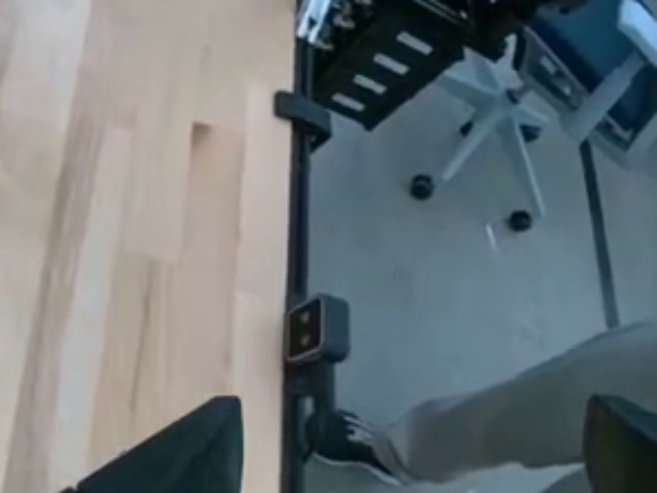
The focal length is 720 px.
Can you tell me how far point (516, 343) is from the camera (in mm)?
1992

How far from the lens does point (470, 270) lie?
200.4 centimetres

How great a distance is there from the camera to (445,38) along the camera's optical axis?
2.837 feet

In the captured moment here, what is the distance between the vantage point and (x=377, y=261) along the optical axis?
1818mm

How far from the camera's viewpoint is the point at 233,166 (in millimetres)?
598

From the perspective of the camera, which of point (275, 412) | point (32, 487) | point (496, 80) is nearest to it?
point (32, 487)

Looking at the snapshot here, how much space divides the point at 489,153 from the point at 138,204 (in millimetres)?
1875

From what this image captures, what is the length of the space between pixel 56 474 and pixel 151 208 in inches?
7.98

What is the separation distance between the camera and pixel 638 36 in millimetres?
1505

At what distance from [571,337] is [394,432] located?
0.968 metres

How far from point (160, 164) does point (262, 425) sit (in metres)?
0.213

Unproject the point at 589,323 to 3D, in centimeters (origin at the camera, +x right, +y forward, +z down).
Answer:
(82.5, 223.0, 24.5)

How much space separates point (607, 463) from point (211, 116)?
54.7 centimetres

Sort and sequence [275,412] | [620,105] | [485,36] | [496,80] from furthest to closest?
[496,80], [620,105], [485,36], [275,412]

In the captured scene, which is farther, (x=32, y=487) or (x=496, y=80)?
(x=496, y=80)

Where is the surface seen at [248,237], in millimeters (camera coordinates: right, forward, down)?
(-63, 579, -6)

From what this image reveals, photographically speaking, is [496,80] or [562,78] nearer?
[562,78]

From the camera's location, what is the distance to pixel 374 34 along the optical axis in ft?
2.794

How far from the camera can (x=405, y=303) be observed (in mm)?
1816

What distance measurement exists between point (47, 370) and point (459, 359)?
59.23 inches

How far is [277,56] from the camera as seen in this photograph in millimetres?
684

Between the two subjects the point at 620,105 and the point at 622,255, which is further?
the point at 622,255

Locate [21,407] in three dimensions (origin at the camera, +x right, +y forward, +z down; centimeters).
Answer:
(-18.5, 42.9, 9.8)
